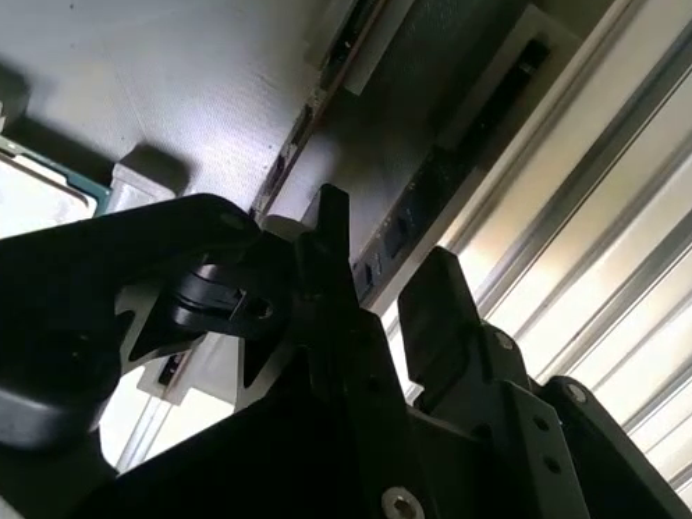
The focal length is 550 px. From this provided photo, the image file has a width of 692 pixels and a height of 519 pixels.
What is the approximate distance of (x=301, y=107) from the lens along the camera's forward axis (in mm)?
148

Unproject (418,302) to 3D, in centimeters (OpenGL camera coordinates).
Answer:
(1.9, -1.1, -14.2)

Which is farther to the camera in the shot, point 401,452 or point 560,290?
point 560,290

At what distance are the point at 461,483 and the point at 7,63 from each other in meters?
0.150

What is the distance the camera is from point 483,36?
14.1cm

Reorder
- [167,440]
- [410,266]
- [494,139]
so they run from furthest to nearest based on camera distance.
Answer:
[167,440]
[410,266]
[494,139]

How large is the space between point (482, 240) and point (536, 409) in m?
0.088

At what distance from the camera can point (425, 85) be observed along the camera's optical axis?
14.7cm

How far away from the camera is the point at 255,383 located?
104 millimetres

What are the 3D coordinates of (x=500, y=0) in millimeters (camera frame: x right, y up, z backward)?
(39, 65, -136)

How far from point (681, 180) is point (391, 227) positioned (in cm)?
8.8

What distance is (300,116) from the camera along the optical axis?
148 millimetres

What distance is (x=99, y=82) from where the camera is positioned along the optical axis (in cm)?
14.6

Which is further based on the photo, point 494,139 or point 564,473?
point 494,139

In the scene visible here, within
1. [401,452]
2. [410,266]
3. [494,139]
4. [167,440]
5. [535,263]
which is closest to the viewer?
[401,452]

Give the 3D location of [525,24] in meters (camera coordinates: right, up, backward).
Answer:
(0.039, 0.051, -0.118)

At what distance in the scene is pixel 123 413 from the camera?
213 millimetres

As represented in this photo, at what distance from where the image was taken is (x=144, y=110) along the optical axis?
149 mm

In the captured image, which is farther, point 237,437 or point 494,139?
point 494,139

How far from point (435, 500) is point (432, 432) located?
19mm

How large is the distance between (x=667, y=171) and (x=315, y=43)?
10.9 cm

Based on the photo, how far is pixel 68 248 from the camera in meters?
0.083

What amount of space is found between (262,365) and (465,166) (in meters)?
0.069
